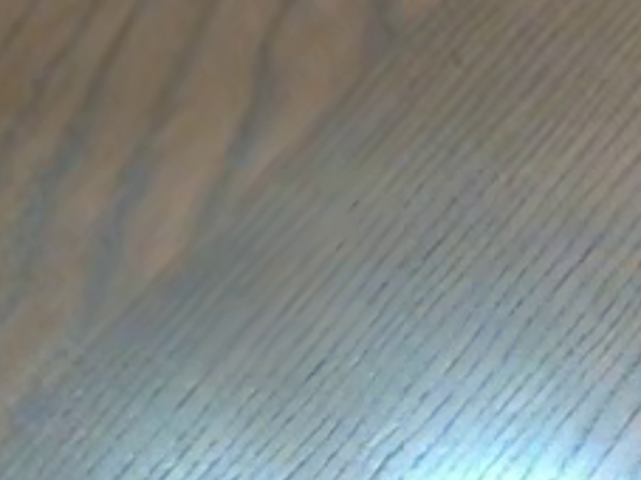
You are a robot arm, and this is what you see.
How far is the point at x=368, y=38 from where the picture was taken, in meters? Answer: 0.260 m
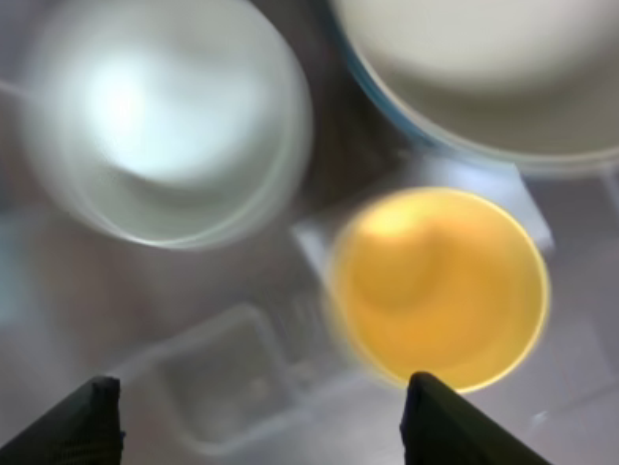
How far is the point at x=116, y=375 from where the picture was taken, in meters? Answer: 0.304 m
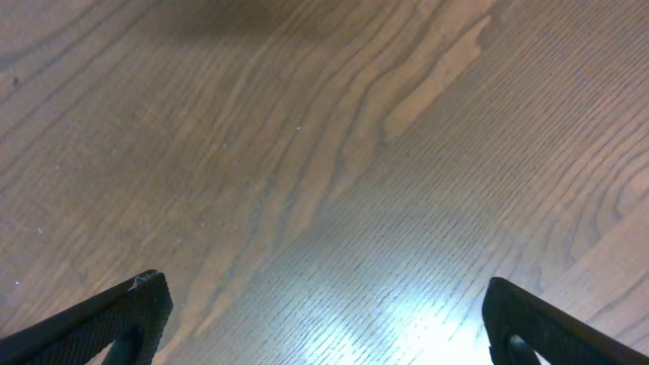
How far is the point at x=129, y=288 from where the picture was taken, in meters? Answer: 0.084 m
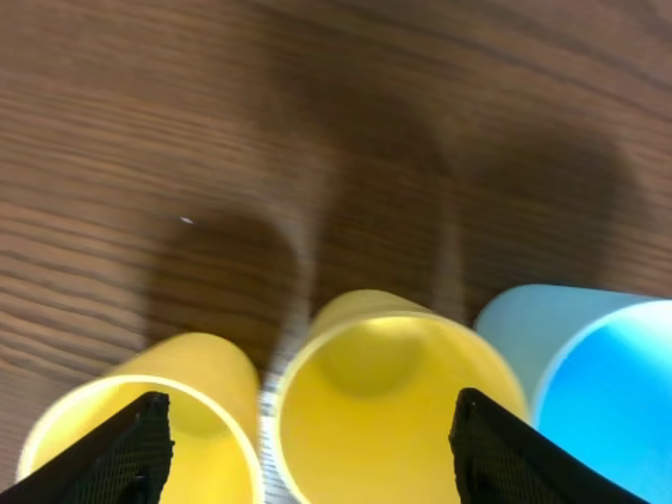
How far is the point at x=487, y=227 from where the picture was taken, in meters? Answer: 0.224 m
